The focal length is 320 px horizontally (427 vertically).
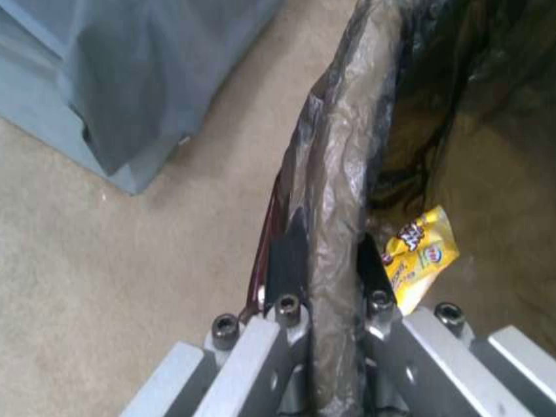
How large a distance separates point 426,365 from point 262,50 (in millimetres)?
718

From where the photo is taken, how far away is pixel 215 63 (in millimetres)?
469

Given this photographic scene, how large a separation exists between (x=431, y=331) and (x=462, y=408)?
1.7 centimetres

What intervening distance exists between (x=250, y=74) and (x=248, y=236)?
30.0 cm

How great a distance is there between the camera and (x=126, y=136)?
36.7cm

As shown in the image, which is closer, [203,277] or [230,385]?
[230,385]

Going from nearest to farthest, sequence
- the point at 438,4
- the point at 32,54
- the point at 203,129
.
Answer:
the point at 438,4
the point at 32,54
the point at 203,129

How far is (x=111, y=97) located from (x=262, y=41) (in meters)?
0.486

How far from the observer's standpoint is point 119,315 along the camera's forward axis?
442 millimetres

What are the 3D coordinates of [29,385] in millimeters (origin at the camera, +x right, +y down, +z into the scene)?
(-303, 162, 390)

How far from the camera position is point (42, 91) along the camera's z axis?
421 millimetres

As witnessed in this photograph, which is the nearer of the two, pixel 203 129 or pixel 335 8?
pixel 203 129

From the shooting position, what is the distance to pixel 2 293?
16.84 inches

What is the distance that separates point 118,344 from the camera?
0.425 m

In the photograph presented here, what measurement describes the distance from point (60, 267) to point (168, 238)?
0.149 metres

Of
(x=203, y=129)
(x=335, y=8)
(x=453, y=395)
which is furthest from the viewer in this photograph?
(x=335, y=8)

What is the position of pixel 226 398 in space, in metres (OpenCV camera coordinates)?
(-0.012, 0.032, 0.072)

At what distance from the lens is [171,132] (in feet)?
1.396

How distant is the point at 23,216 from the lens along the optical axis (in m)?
0.479

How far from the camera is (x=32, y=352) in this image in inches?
16.00

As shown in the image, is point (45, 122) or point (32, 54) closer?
point (32, 54)

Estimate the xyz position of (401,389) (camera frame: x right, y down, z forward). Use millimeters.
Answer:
(36, 39, 91)

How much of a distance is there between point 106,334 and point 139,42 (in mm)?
286
